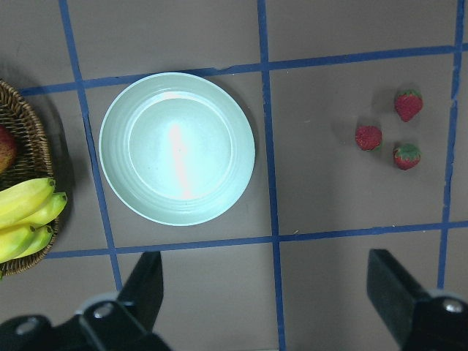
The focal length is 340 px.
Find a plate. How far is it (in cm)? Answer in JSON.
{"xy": [178, 146], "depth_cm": 44.8}
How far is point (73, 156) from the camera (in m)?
0.461
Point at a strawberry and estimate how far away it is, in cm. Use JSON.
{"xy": [408, 102], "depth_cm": 41.0}
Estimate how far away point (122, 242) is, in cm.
49.3
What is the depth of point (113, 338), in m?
0.083
